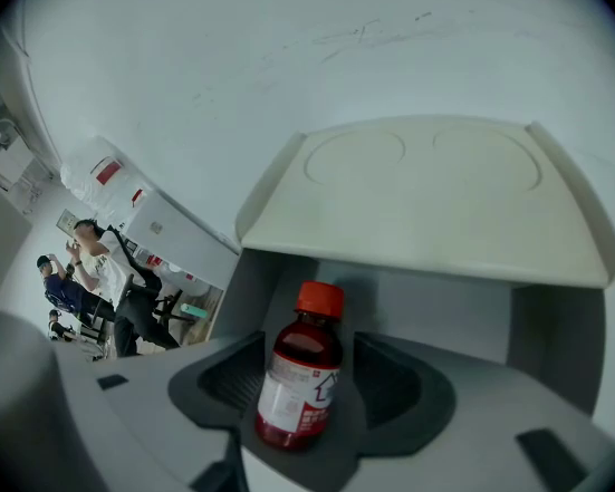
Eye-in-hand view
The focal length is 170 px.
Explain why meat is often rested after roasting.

Resting lets the juices settle so that less is lost when the meat is cut.

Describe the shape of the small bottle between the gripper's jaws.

The bottle is cylindrical with a narrower neck.

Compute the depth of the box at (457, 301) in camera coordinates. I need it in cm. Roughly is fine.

9

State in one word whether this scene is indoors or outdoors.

Indoors

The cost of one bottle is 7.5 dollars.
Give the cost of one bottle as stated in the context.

One bottle costs 7.5 dollars.

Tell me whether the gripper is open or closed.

Open, with its jaws apart

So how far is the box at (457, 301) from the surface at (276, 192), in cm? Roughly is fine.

15

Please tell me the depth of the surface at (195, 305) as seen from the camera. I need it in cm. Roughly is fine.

124

